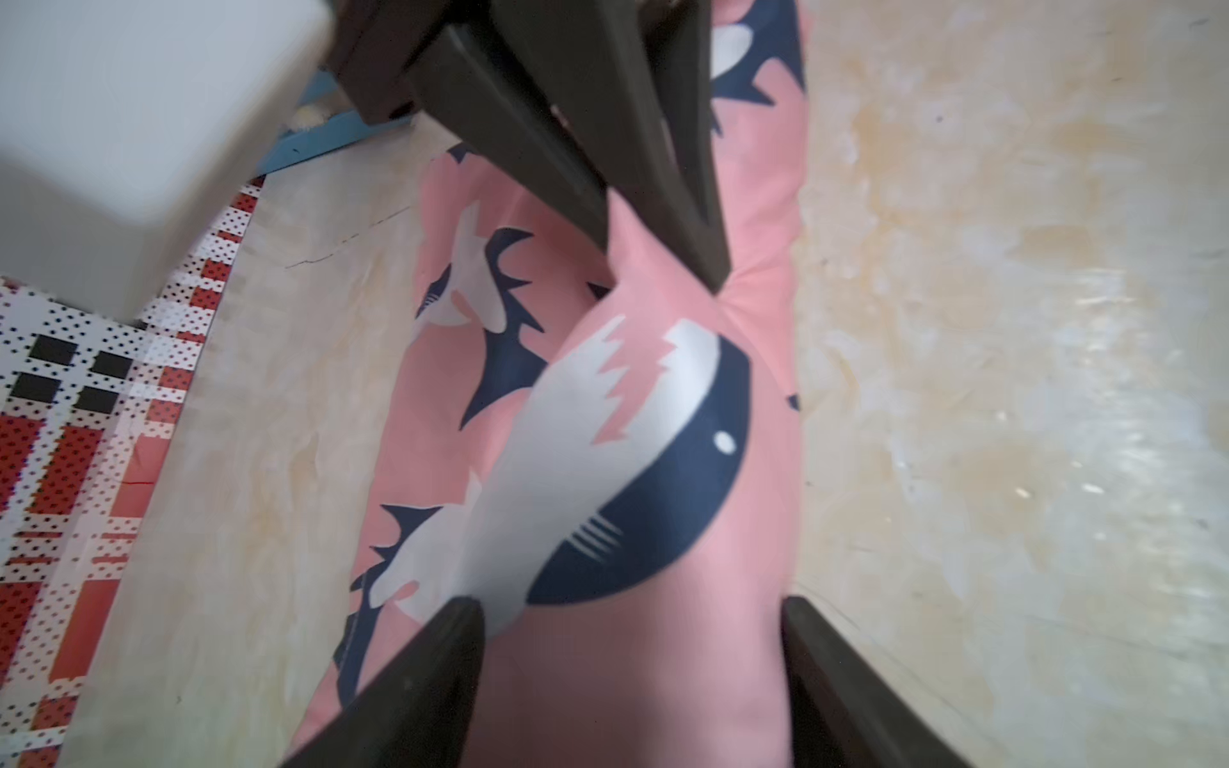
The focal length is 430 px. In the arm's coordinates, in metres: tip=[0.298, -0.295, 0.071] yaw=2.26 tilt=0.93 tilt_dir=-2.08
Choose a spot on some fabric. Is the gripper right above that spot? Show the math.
Fabric: pixel (586, 484)
Where the gripper would land: (619, 622)
Gap right in the image ≈ 0.002 m
Gap up in the image ≈ 0.027 m
Image right, in the arm's axes = (cos(yaw), sin(yaw)) = (cos(2.26), sin(2.26)) = (-0.636, 0.772)
Image up, in the arm's axes = (-sin(yaw), cos(yaw)) = (-0.772, -0.636)
Move = gap right × image right + gap up × image up = 0.002 × (-0.636, 0.772) + 0.027 × (-0.772, -0.636) = (-0.022, -0.016) m
Goal = tip + move = (0.298, -0.295) + (-0.022, -0.016) = (0.276, -0.311) m
Length of the move = √((-0.022)² + (-0.016)²) = 0.027 m
Lined up (within 0.02 m)? 0.027 ≥ 0.02, so no
